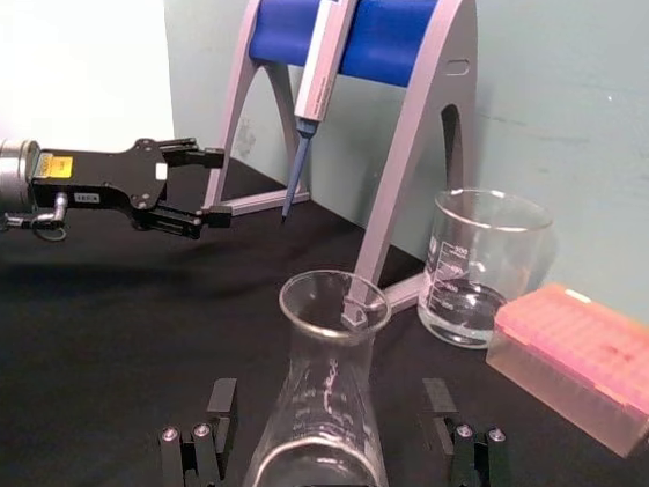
range to the spot at pixel (x=396, y=248) ... 56.8 centimeters.
the spot at pixel (x=393, y=356) / the flask at (x=323, y=414) distance ... 20.7 centimeters.
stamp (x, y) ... No stamp visible.
the spot at pixel (x=334, y=336) depth estimate ... 16.7 centimeters.
